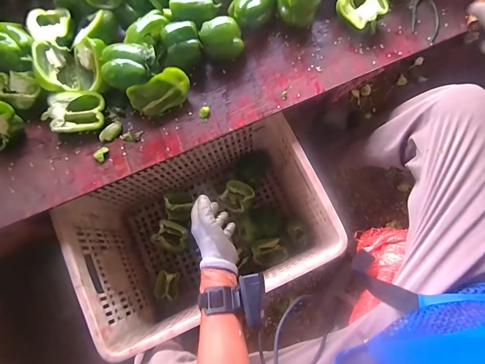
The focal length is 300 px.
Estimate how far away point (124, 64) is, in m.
0.53
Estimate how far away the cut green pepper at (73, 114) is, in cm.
57.8
